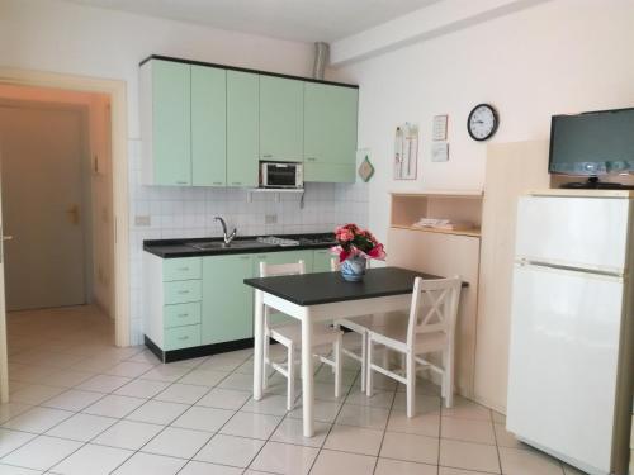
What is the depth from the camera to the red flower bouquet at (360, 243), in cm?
333.8
